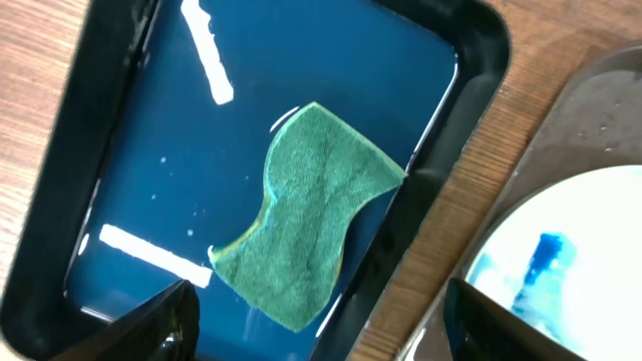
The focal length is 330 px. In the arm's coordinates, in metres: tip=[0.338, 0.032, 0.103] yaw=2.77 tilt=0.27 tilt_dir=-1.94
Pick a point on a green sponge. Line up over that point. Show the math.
Green sponge: at (306, 215)
Going straight down, the gripper lands at: (320, 216)
Gap right in the image ≈ -0.008 m
Gap up in the image ≈ 0.000 m
Image right, in the arm's axes = (cos(yaw), sin(yaw)) = (cos(2.77), sin(2.77)) = (-0.932, 0.363)
Image up, in the arm's axes = (-sin(yaw), cos(yaw)) = (-0.363, -0.932)
Move = gap right × image right + gap up × image up = -0.008 × (-0.932, 0.363) + 0.000 × (-0.363, -0.932) = (0.007, -0.003) m
New position = tip + move = (0.338, 0.032) + (0.007, -0.003) = (0.345, 0.029) m
Distance to move = √(0.007² + (-0.003)²) = 0.008 m
Lined up before the move (within 0.02 m)? 0.008 < 0.02, so yes
